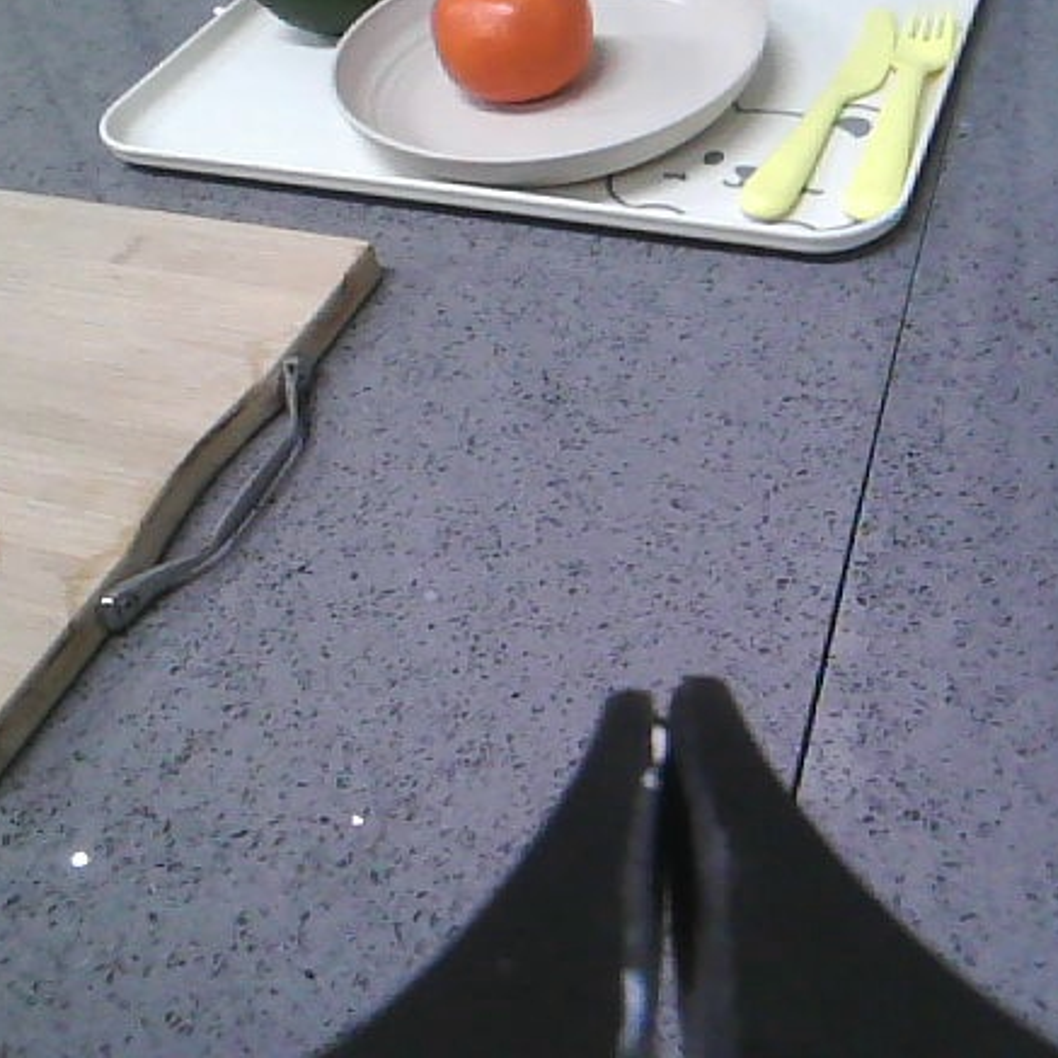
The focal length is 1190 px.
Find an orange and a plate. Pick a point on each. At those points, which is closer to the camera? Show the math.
Orange: at (512, 27), depth ≈ 51.0 cm
Plate: at (679, 18), depth ≈ 59.7 cm
Comparison: 51.0 < 59.7
Closer: orange
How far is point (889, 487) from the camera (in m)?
0.38
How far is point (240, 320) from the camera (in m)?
0.44
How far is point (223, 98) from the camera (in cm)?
58.5
